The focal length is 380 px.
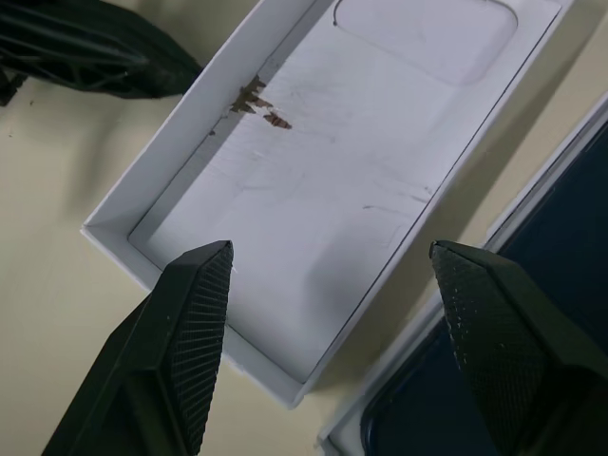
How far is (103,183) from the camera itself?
18.2 centimetres

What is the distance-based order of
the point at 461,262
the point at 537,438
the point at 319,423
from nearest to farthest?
1. the point at 537,438
2. the point at 461,262
3. the point at 319,423

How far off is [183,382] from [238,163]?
12.2 centimetres

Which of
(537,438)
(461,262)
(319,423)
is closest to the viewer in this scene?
(537,438)

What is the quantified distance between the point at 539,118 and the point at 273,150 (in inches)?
4.48

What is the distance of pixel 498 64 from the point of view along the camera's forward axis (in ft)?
0.535

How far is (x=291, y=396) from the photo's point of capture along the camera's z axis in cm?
13.5

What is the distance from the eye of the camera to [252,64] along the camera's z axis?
175 mm

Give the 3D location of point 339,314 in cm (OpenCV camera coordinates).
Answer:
(1.6, 3.5, 14.9)

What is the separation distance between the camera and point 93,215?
0.150m

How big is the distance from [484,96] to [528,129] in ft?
0.075

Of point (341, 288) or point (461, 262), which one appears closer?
point (461, 262)

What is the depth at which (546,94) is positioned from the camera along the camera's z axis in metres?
0.157

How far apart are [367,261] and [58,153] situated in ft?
0.540

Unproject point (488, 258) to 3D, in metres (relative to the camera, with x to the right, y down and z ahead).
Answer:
(0.041, 0.007, 0.081)

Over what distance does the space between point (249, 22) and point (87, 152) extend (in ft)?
0.338

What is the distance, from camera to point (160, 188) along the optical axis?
0.564 ft

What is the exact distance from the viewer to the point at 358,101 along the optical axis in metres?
0.170

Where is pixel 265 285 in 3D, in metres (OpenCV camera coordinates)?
(-0.014, 0.024, 0.158)

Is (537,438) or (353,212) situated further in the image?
(353,212)

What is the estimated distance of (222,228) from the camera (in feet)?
0.548

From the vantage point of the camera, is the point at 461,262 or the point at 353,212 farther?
the point at 353,212
